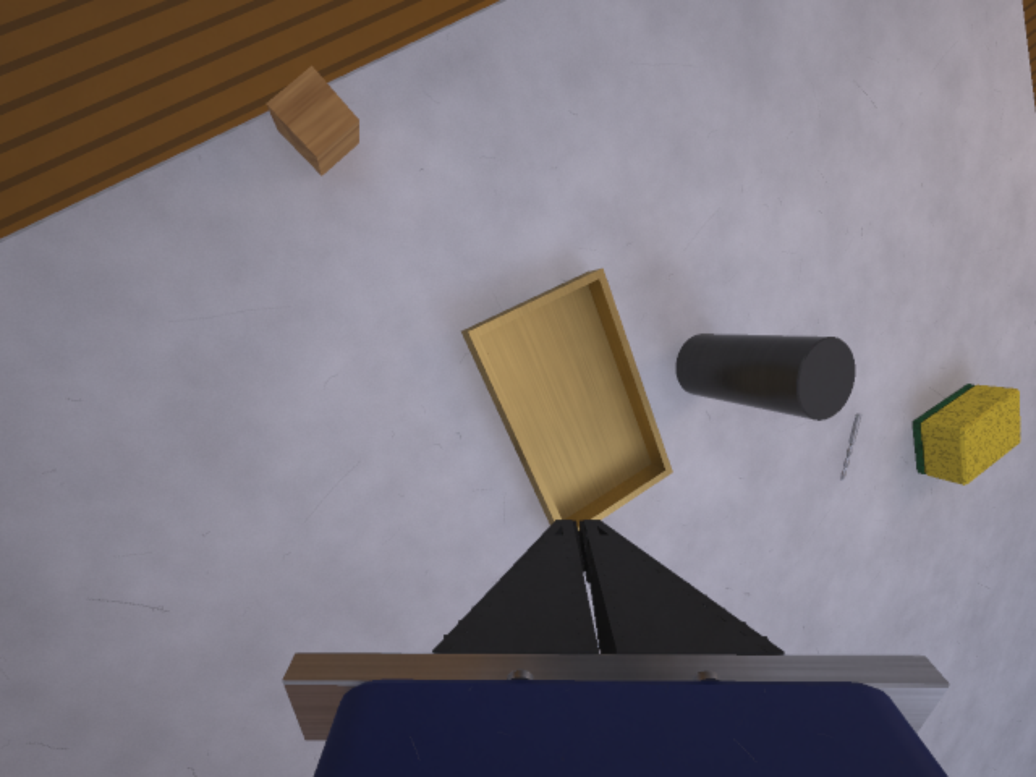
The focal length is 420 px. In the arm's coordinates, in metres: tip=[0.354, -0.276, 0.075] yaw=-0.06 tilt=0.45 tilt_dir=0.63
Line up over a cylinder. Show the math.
Cylinder: pixel (769, 371)
Spot straight below the gripper: (474, 430)
Error right in the image ≈ 0.140 m
Error up in the image ≈ 0.036 m
Image right, in the arm's axes = (cos(yaw), sin(yaw)) = (cos(-0.06), sin(-0.06)) = (0.998, -0.060)
Image up, in the arm's axes = (-sin(yaw), cos(yaw)) = (0.060, 0.998)
Move = error right × image right + error up × image up = 0.140 × (0.998, -0.060) + 0.036 × (0.060, 0.998) = (0.142, 0.028) m
Goal = tip + move = (0.354, -0.276) + (0.142, 0.028) = (0.496, -0.248) m
Length of the move = √(0.142² + 0.028²) = 0.145 m
Already lined up (within 0.02 m)? 0.145 ≥ 0.02, so no
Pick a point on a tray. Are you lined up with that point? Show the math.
Tray: pixel (572, 399)
Spot straight below the gripper: (474, 430)
Error right in the image ≈ 0.061 m
Error up in the image ≈ 0.016 m
Image right, in the arm's axes = (cos(yaw), sin(yaw)) = (cos(-0.06), sin(-0.06)) = (0.998, -0.060)
Image up, in the arm's axes = (-sin(yaw), cos(yaw)) = (0.060, 0.998)
Move = error right × image right + error up × image up = 0.061 × (0.998, -0.060) + 0.016 × (0.060, 0.998) = (0.062, 0.012) m
Goal = tip + move = (0.354, -0.276) + (0.062, 0.012) = (0.416, -0.264) m
Length of the move = √(0.062² + 0.012²) = 0.063 m
Lined up (within 0.02 m)? 0.063 ≥ 0.02, so no
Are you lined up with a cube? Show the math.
Cube: pixel (314, 120)
Spot straight below the gripper: (474, 430)
Error right in the image ≈ -0.072 m
Error up in the image ≈ 0.143 m
Image right, in the arm's axes = (cos(yaw), sin(yaw)) = (cos(-0.06), sin(-0.06)) = (0.998, -0.060)
Image up, in the arm's axes = (-sin(yaw), cos(yaw)) = (0.060, 0.998)
Move = error right × image right + error up × image up = -0.072 × (0.998, -0.060) + 0.143 × (0.060, 0.998) = (-0.063, 0.147) m
Goal = tip + move = (0.354, -0.276) + (-0.063, 0.147) = (0.291, -0.129) m
Length of the move = √((-0.063)² + 0.147²) = 0.160 m
Lined up (within 0.02 m)? 0.160 ≥ 0.02, so no
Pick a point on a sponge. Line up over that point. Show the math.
Sponge: pixel (967, 433)
Spot straight below the gripper: (474, 430)
Error right in the image ≈ 0.421 m
Error up in the image ≈ -0.030 m
Image right, in the arm's axes = (cos(yaw), sin(yaw)) = (cos(-0.06), sin(-0.06)) = (0.998, -0.060)
Image up, in the arm's axes = (-sin(yaw), cos(yaw)) = (0.060, 0.998)
Move = error right × image right + error up × image up = 0.421 × (0.998, -0.060) + (-0.030) × (0.060, 0.998) = (0.418, -0.055) m
Goal = tip + move = (0.354, -0.276) + (0.418, -0.055) = (0.772, -0.331) m
Length of the move = √(0.418² + (-0.055)²) = 0.422 m
Already lined up (within 0.02 m)? 0.422 ≥ 0.02, so no
